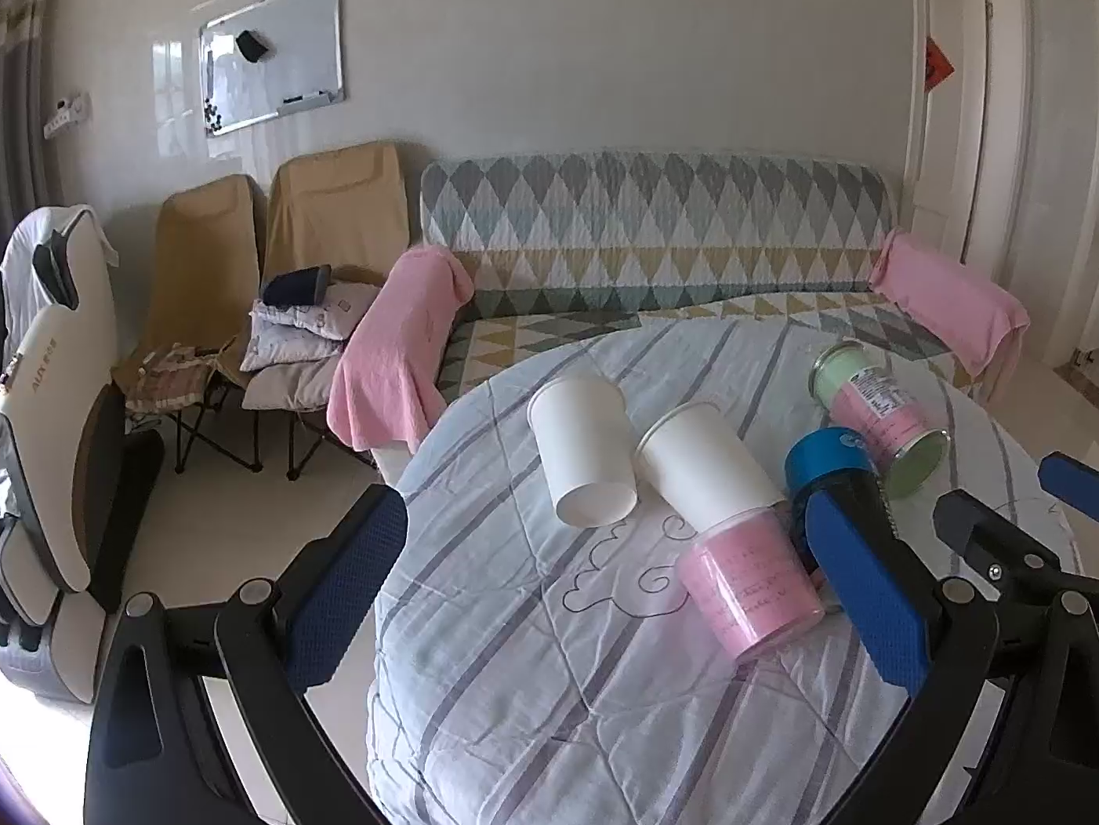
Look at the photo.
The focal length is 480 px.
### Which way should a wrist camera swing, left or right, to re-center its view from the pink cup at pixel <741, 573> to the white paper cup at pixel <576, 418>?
Left.

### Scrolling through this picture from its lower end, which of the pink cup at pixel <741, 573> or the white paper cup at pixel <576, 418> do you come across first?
The pink cup.

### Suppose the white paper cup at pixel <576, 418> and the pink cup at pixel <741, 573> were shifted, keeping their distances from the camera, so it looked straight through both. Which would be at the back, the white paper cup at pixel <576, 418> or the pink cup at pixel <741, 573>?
The white paper cup.

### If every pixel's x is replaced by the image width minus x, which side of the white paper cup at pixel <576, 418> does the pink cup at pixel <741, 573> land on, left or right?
Left.

